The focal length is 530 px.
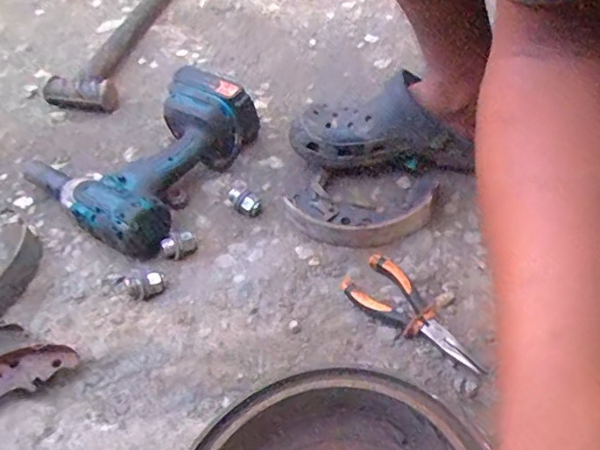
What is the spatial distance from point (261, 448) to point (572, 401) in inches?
11.90

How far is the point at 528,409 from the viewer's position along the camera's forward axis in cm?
18.3

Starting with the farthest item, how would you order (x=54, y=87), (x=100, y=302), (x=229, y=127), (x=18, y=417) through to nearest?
(x=54, y=87), (x=229, y=127), (x=100, y=302), (x=18, y=417)

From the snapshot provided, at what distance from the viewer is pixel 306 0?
892mm

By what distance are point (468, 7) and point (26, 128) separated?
603 millimetres

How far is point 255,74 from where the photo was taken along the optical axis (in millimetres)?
789

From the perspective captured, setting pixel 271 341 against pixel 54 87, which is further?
pixel 54 87

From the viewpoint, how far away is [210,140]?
64.7 cm

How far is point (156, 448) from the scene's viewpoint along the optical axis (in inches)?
18.23

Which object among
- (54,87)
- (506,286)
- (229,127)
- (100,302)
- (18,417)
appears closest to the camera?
(506,286)

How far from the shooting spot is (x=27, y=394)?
1.649 feet

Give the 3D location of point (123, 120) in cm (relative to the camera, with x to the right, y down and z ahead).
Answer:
(-24.7, -14.9, 78.6)

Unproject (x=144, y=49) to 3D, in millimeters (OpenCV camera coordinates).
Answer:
(-239, -273, 854)

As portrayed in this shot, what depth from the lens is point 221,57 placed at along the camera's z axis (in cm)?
83.5

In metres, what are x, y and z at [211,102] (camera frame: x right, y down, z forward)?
(-0.104, -0.146, 0.647)

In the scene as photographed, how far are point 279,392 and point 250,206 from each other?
25.1 centimetres

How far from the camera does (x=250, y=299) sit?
0.56 meters

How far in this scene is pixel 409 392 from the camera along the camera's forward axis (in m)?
0.40

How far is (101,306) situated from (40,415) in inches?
4.46

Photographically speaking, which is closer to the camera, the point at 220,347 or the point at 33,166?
the point at 220,347

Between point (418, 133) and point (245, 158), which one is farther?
point (245, 158)

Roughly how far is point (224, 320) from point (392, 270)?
174 millimetres

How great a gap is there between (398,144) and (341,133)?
66 mm
